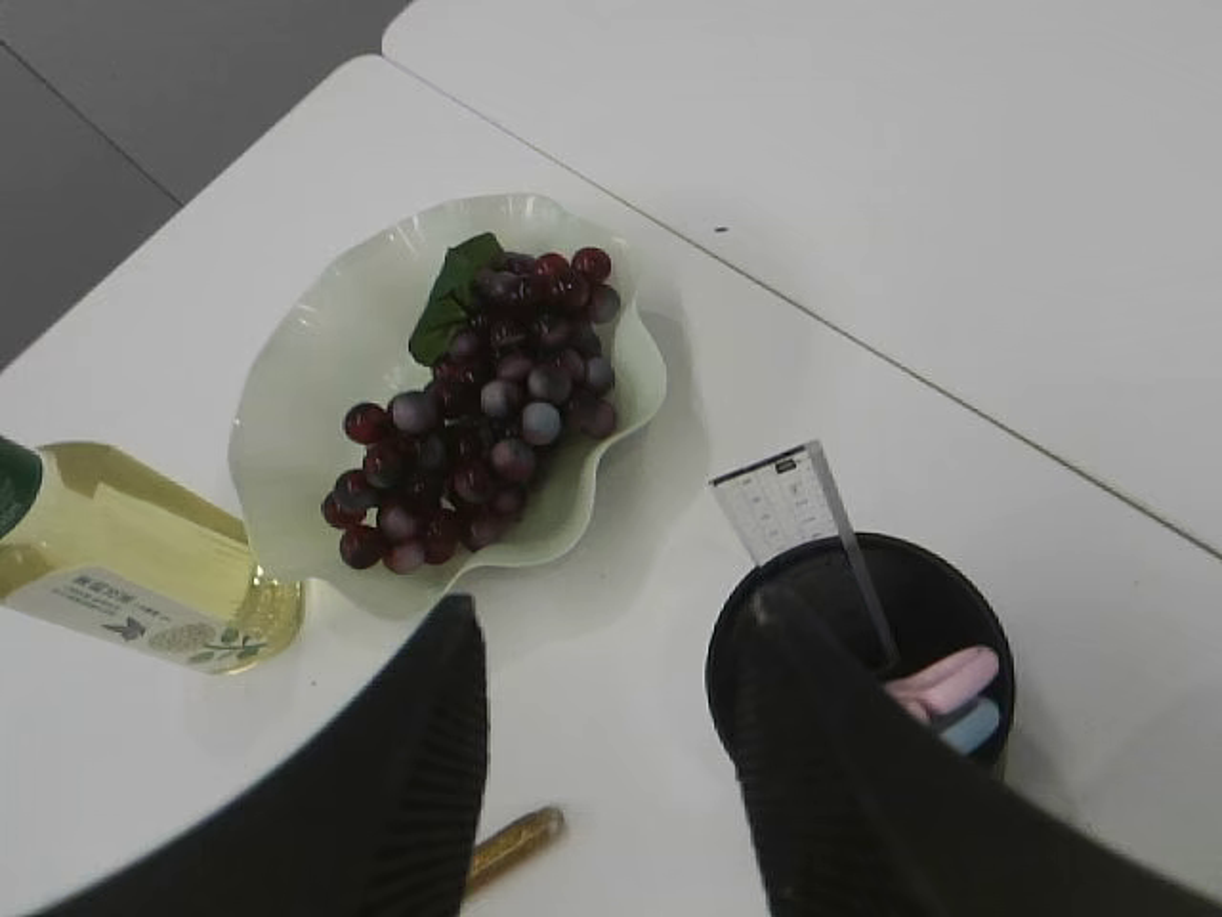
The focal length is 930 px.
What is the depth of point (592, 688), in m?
0.393
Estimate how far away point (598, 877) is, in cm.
35.8
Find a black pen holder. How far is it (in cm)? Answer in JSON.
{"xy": [965, 583], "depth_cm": 26.6}
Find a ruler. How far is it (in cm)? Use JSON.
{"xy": [793, 501], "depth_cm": 25.7}
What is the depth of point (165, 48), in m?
1.049
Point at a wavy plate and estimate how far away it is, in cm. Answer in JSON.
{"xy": [308, 365], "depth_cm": 48.5}
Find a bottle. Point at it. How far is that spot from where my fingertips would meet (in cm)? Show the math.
Where the fingertips would meet: pixel (605, 618), depth ≈ 12.1 cm
Bottle: pixel (134, 562), depth ≈ 37.4 cm
Ahead = object depth - fingertip depth = 37.4 - 12.1 = 25.3 cm
Right of the fingertips ≈ -18.9 cm
Down from the fingertips ≈ 3.0 cm
Total distance = sqrt(ahead^2 + right^2 + down^2) = sqrt(25.3^2 + (-18.9)^2 + 3.0^2) = 31.7 cm
